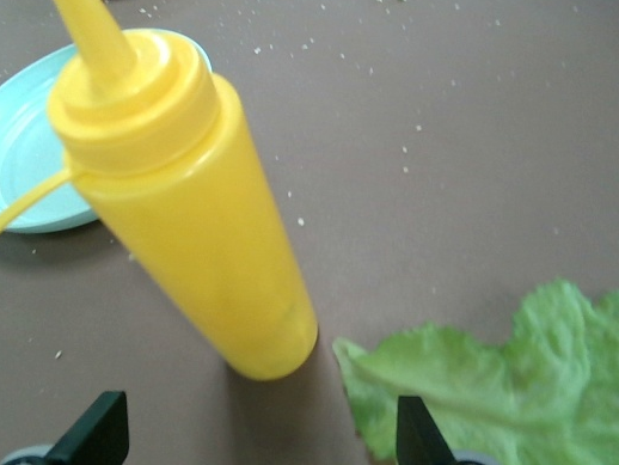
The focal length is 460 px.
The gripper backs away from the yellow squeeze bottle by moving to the right.
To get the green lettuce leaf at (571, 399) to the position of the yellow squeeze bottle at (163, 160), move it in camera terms 131 mm to the left, 77 mm up and 70 mm back.
